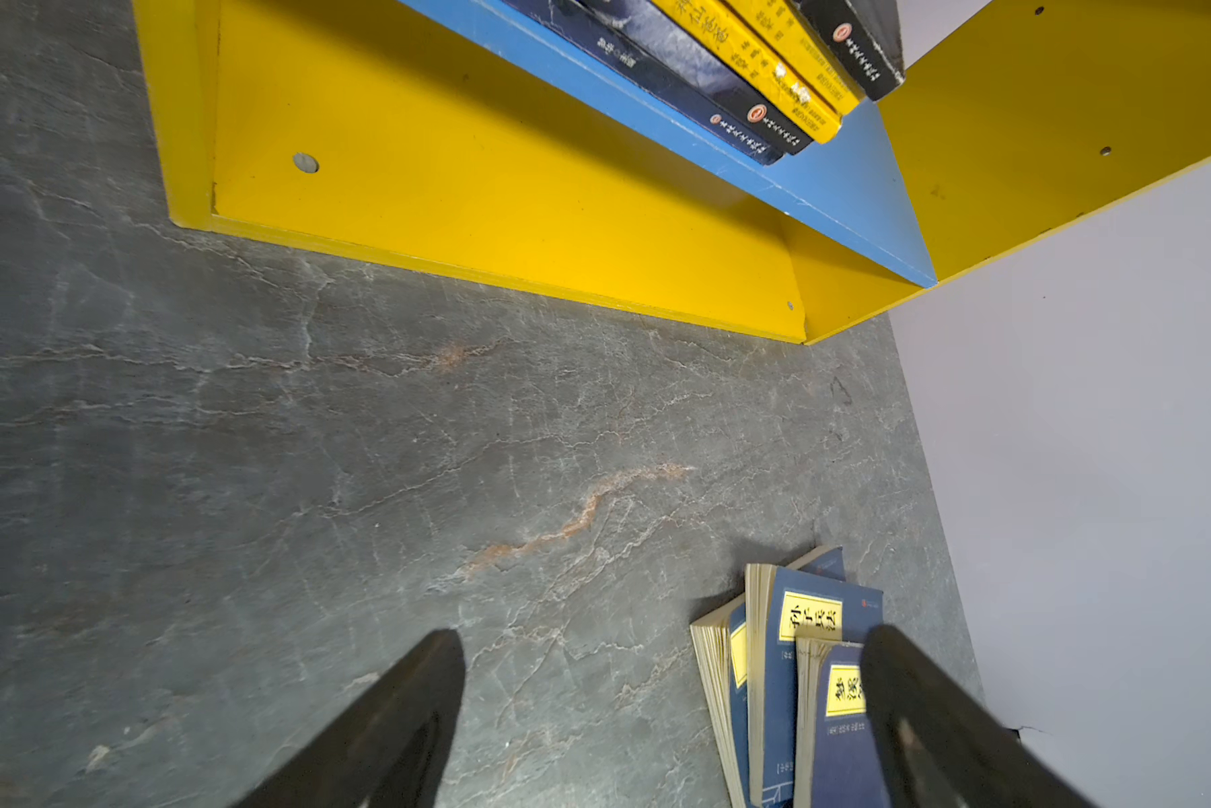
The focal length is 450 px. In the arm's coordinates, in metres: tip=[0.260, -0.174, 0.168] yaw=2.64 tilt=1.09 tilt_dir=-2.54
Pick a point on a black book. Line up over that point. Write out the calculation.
Black book: at (594, 43)
Spot straight below the gripper: (414, 647)
Offset right in the picture ≈ -0.025 m, after correcting for the viewing angle (in raw pixels, the point is right of the landing spot)
Offset up in the picture ≈ 0.172 m
Picture right, in the arm's axes = (cos(yaw), sin(yaw)) = (cos(2.64), sin(2.64)) = (-0.877, 0.481)
Picture up, in the arm's axes = (-sin(yaw), cos(yaw)) = (-0.481, -0.877)
Move = offset right · picture right + offset up · picture up = -0.025 · (-0.877, 0.481) + 0.172 · (-0.481, -0.877) = (-0.061, -0.163) m
New position = tip + move = (0.260, -0.174) + (-0.061, -0.163) = (0.199, -0.337) m
Distance to move = √((-0.061)² + (-0.163)²) = 0.174 m
Lined up to begin with (within 0.02 m)? 0.174 ≥ 0.02, so no
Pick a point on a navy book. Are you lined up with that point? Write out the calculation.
Navy book: at (796, 604)
Spot straight below the gripper: (414, 647)
Offset right in the picture ≈ 0.246 m
Offset up in the picture ≈ 0.022 m
Picture right, in the arm's axes = (cos(yaw), sin(yaw)) = (cos(2.64), sin(2.64)) = (-0.877, 0.481)
Picture up, in the arm's axes = (-sin(yaw), cos(yaw)) = (-0.481, -0.877)
Move = offset right · picture right + offset up · picture up = 0.246 · (-0.877, 0.481) + 0.022 · (-0.481, -0.877) = (-0.226, 0.099) m
New position = tip + move = (0.260, -0.174) + (-0.226, 0.099) = (0.034, -0.075) m
Distance to move = √((-0.226)² + 0.099²) = 0.247 m
Lined up (within 0.02 m)? 0.247 ≥ 0.02, so no
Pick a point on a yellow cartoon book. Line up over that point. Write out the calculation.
Yellow cartoon book: at (755, 57)
Spot straight below the gripper: (414, 647)
Offset right in the picture ≈ 0.023 m
Offset up in the picture ≈ 0.180 m
Picture right, in the arm's axes = (cos(yaw), sin(yaw)) = (cos(2.64), sin(2.64)) = (-0.877, 0.481)
Picture up, in the arm's axes = (-sin(yaw), cos(yaw)) = (-0.481, -0.877)
Move = offset right · picture right + offset up · picture up = 0.023 · (-0.877, 0.481) + 0.180 · (-0.481, -0.877) = (-0.107, -0.147) m
New position = tip + move = (0.260, -0.174) + (-0.107, -0.147) = (0.153, -0.321) m
Distance to move = √((-0.107)² + (-0.147)²) = 0.182 m
Lined up to begin with (within 0.02 m)? 0.182 ≥ 0.02, so no
